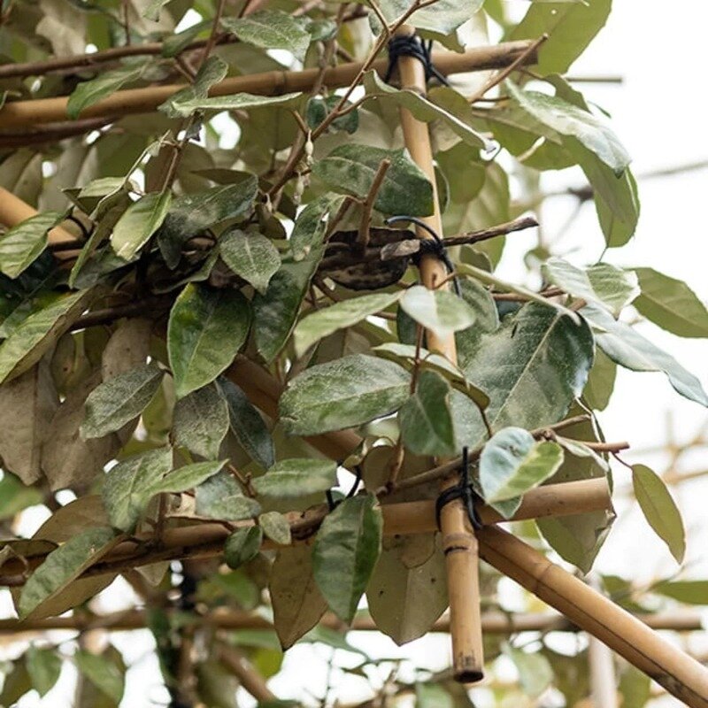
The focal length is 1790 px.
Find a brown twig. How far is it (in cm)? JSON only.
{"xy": [473, 456], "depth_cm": 107.7}
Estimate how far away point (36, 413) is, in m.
1.264
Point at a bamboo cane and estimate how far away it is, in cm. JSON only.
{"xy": [450, 512], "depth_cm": 108.0}
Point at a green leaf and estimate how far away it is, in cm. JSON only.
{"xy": [531, 366], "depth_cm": 110.6}
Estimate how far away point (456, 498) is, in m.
1.083
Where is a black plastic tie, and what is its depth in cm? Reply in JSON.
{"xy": [415, 51], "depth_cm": 132.2}
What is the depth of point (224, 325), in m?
1.155
